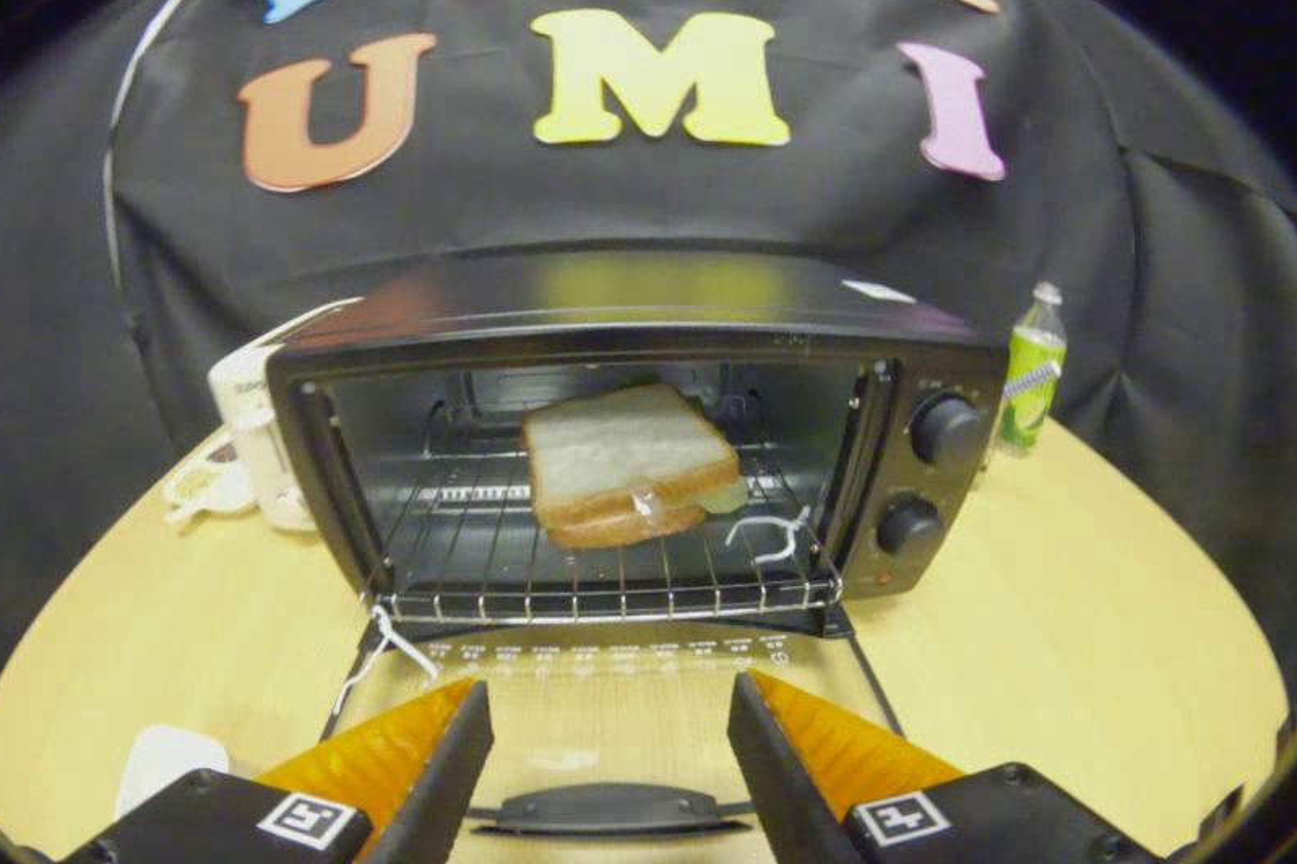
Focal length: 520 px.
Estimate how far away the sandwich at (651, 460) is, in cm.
27.4
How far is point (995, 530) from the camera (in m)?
0.350
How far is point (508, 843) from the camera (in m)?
0.177
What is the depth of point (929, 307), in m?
0.230
